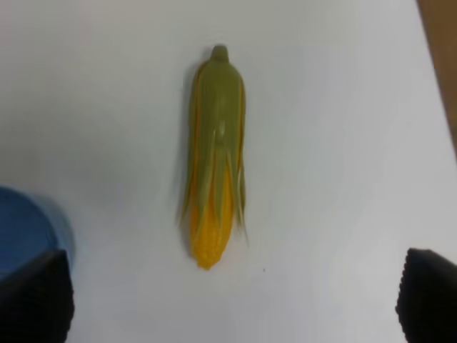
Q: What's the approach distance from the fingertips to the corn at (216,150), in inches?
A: 9.8
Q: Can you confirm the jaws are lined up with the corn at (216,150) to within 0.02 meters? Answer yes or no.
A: No
